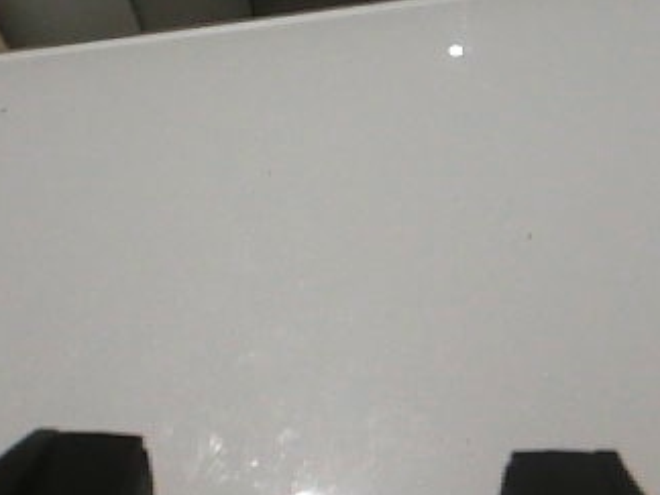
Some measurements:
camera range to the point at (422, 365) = 52.7 centimetres
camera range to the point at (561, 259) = 56.5 centimetres
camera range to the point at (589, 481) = 10.5 centimetres
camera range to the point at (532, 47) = 69.0 centimetres
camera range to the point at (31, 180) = 65.7 centimetres
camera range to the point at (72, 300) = 58.5 centimetres
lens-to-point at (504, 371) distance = 51.8 centimetres
